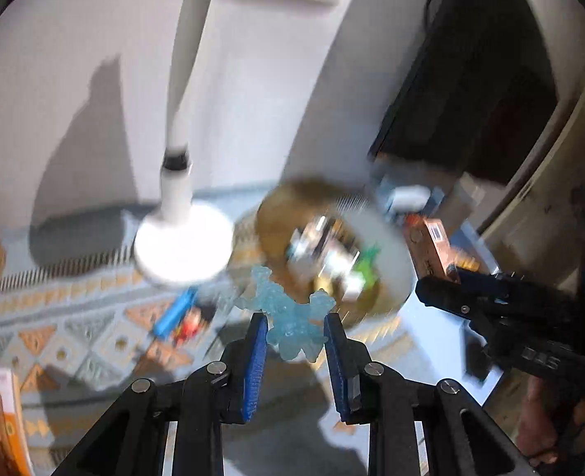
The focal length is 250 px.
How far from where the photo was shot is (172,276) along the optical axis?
1.032 ft

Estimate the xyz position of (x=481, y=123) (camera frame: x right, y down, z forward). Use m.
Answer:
(0.437, -0.276, 0.423)

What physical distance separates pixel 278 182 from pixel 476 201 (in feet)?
1.345

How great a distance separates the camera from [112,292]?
0.284 metres

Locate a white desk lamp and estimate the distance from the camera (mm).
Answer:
[181, 244], 351 mm

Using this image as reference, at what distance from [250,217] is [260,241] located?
0.323 feet

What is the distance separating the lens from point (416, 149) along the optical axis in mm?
417

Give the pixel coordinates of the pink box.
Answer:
(426, 244)

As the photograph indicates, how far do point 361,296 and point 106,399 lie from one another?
0.409 m

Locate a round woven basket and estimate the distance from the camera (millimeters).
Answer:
(395, 252), 433 millimeters

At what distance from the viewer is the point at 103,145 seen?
0.277 m

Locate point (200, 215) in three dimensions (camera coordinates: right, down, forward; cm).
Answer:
(-15.2, -3.8, 39.8)

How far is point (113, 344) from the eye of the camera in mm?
241

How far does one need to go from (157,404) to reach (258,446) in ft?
0.800

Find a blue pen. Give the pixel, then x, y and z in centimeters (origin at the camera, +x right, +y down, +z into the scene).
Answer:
[175, 311], at (-14.4, 8.8, 27.8)

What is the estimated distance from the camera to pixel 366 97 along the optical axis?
1.351 ft

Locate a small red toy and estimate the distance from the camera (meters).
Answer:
(188, 326), 0.275 meters

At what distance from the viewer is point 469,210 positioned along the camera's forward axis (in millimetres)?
428

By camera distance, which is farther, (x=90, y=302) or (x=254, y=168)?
(x=254, y=168)

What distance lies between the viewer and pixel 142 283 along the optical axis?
1.012 feet

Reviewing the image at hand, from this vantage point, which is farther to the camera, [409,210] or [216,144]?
[409,210]

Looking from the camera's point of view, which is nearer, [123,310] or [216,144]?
[123,310]
